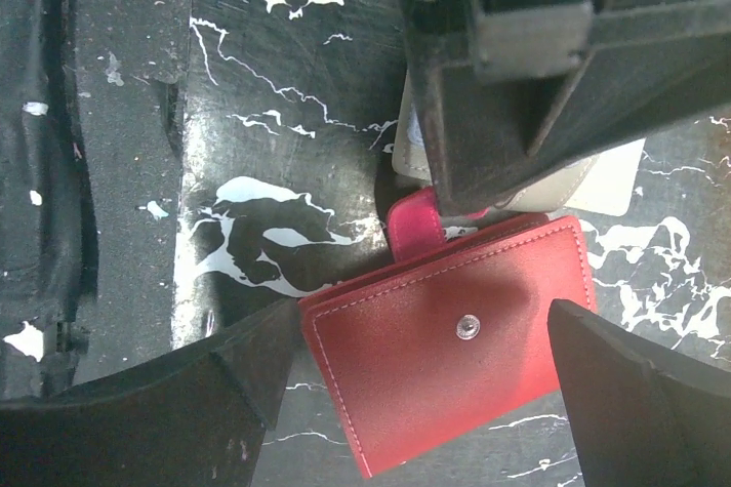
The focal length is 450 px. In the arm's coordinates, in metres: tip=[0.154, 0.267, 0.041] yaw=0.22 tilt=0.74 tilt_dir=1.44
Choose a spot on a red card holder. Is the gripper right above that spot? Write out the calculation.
Red card holder: at (422, 378)
Where the gripper would land: (422, 307)
Error right in the picture ≈ 0.000 m
Error up in the picture ≈ -0.025 m
Picture right, in the arm's axes = (cos(yaw), sin(yaw)) = (cos(0.22), sin(0.22)) = (0.976, 0.218)
Picture up, in the arm's axes = (-sin(yaw), cos(yaw)) = (-0.218, 0.976)
Move = error right × picture right + error up × picture up = 0.000 × (0.976, 0.218) + (-0.025) × (-0.218, 0.976) = (0.005, -0.024) m
New position = tip + move = (0.154, 0.267) + (0.005, -0.024) = (0.159, 0.243) m
Length of the move = √(0.005² + (-0.024)²) = 0.025 m
Lined up (within 0.02 m)? 0.025 ≥ 0.02, so no
